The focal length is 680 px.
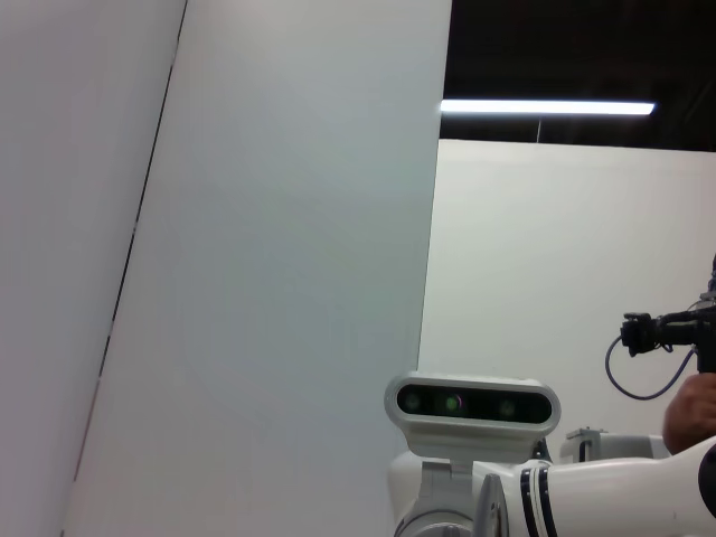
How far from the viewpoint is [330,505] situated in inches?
31.29

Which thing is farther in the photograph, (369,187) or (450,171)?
(450,171)

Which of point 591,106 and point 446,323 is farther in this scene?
point 591,106

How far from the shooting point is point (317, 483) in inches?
31.63

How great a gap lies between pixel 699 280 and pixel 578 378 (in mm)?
1020

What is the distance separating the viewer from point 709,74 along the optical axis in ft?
13.16

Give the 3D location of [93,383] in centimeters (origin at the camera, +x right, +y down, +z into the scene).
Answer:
(-32.2, 14.1, 86.1)

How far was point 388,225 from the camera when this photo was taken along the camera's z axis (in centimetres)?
87.4

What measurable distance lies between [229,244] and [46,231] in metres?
0.25

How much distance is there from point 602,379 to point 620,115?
2.29 meters

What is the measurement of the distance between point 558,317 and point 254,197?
2.32m

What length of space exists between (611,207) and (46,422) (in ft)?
10.92

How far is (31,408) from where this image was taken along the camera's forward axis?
72.8 cm

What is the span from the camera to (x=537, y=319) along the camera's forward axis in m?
2.98

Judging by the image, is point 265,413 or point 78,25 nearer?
point 78,25

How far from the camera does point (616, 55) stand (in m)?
3.96

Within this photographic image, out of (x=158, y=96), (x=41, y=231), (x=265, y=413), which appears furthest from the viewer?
(x=158, y=96)

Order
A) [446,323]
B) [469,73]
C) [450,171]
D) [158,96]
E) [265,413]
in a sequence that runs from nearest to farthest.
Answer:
[265,413]
[158,96]
[446,323]
[450,171]
[469,73]

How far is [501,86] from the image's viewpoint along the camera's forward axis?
4.35 metres

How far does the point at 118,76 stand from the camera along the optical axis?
824mm

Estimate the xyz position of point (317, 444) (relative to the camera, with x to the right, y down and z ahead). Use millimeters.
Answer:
(-40, 208, 817)

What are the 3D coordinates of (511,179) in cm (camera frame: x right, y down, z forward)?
(87.0, -49.4, 368.4)

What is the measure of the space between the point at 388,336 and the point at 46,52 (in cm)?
48.3
